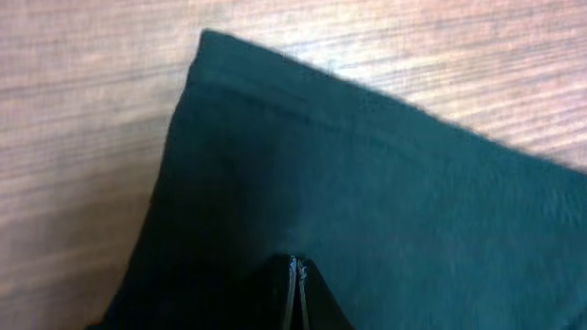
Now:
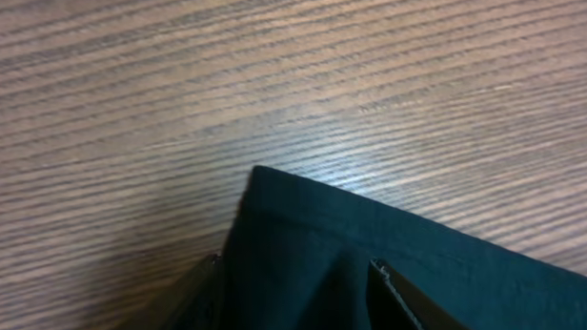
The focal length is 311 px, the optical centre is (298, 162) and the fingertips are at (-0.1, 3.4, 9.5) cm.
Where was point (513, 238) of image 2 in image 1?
[524, 129]
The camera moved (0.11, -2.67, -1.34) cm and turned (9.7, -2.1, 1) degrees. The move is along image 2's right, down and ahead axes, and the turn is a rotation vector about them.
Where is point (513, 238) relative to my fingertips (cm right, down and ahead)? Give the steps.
In image 1: (524, 129)
Lens distortion: small
With the camera's turn undone = (524, 129) rotated by (-9.7, 2.1, -1) degrees = (541, 177)
Disparity in y = 177 - 238 = -61 px
Pixels from centre = 177 - 162 = 15 px
Depth = (focal length * move down - pixels from centre * move ahead) / disparity = (311 * (-2.67) - 15 * (-1.34)) / (-61) = (-830.37 - (-20.1)) / (-61) = -810.27 / (-61) = 13.3 cm
Right of the camera = (x - centre x) * depth / focal length = (513 - 298) * 13.3 / 311 = 9.2 cm
Down from the camera = (y - centre y) * depth / focal length = (238 - 162) * 13.3 / 311 = 3.3 cm
From the fingertips = (right, down, depth) - fingertips = (9.2, 3.3, 13.3) - (-0.1, 3.4, 9.5) = (9.3, -0.1, 3.8) cm
Between the fingers? no
